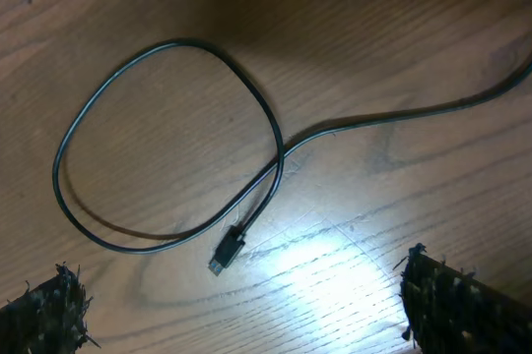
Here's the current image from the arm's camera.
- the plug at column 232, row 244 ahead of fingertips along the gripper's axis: 14.1 centimetres
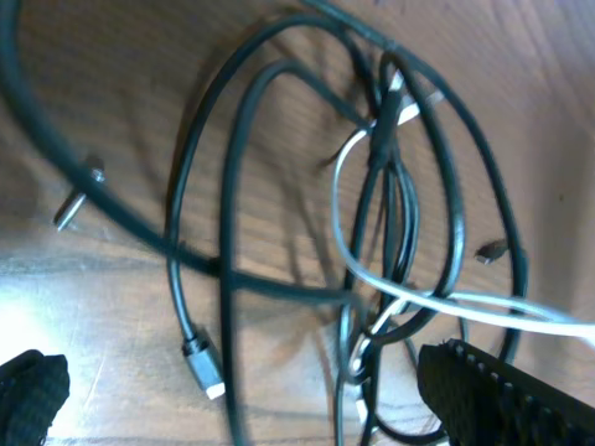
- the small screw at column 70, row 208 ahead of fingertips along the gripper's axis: 4.7 centimetres
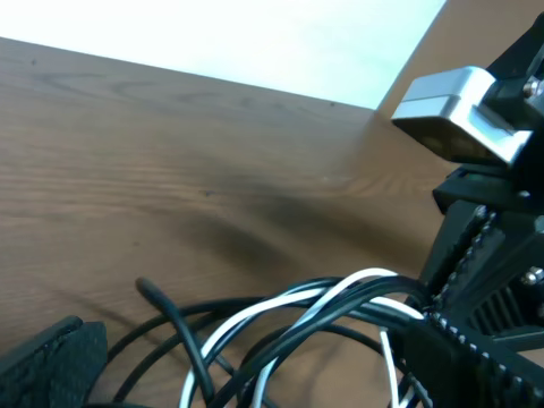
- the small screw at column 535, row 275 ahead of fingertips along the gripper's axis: 4.9 centimetres
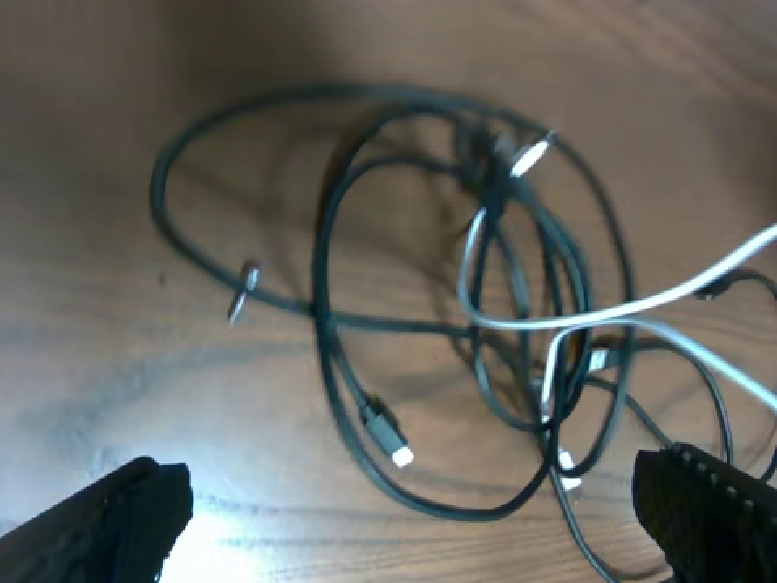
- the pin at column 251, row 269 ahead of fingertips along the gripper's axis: 12.6 centimetres
